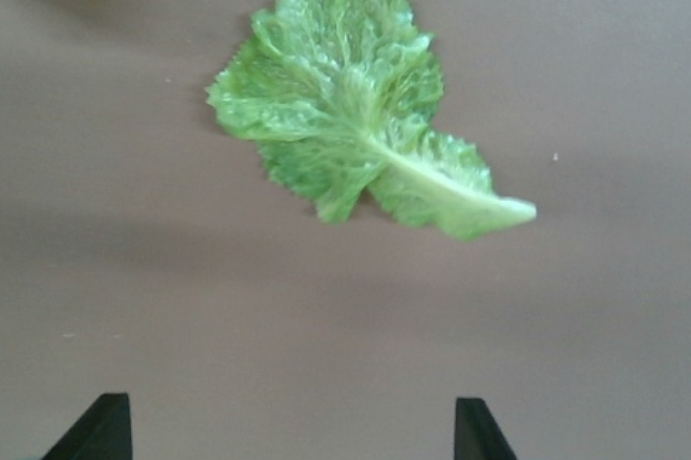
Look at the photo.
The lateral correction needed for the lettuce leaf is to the right.
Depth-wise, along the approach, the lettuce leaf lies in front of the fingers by 12.7 centimeters.
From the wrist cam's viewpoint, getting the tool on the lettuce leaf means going up.
